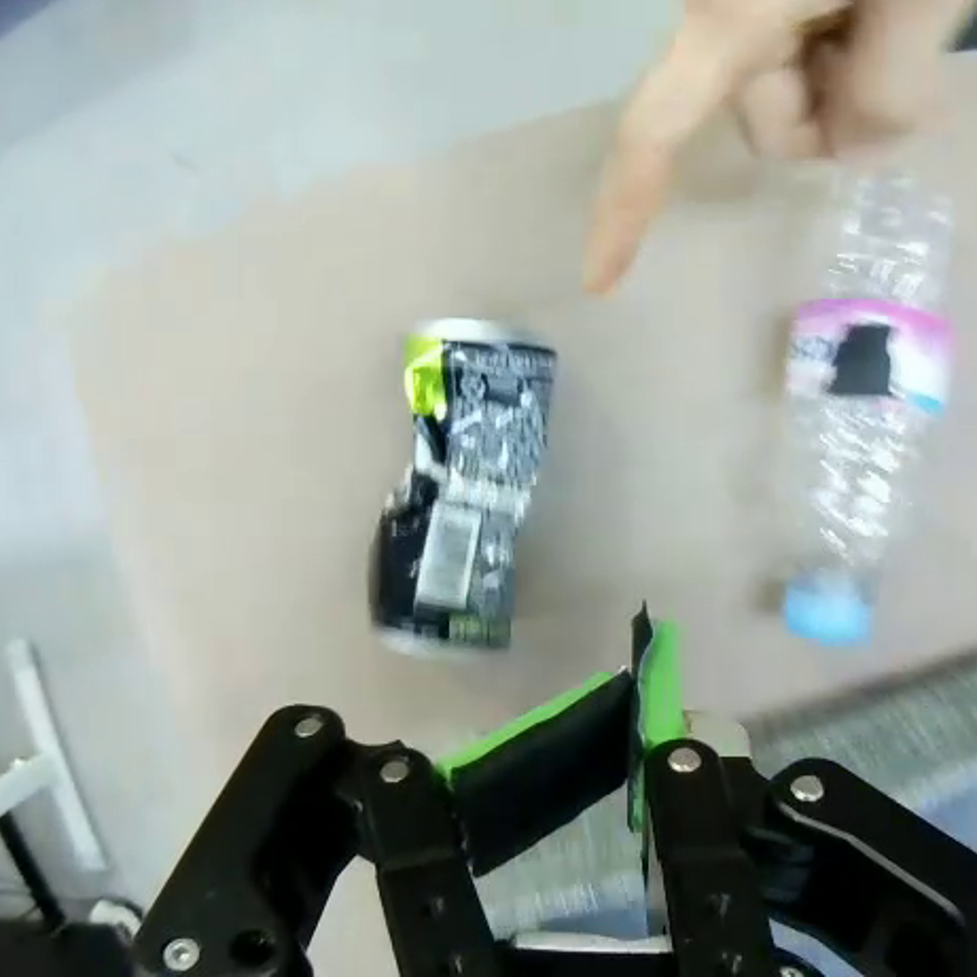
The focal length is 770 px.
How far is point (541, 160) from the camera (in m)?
0.281
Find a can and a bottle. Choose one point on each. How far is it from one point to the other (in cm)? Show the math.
Can: pixel (477, 374), depth ≈ 24.3 cm
Bottle: pixel (867, 367), depth ≈ 23.7 cm
Difference across the image ≈ 12.6 cm
Depth difference = 24.3 − 23.7 = 0.6 cm
Total distance = √(difference across the image² + depth difference²) = √(12.6² + 0.6²) = 12.6 cm
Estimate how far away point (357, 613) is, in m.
0.293
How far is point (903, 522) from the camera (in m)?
0.291
